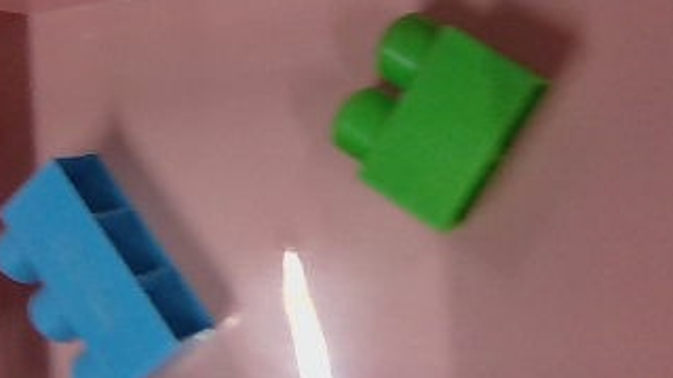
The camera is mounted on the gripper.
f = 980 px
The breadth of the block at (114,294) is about 61 mm.
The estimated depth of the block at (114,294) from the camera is 392 mm.
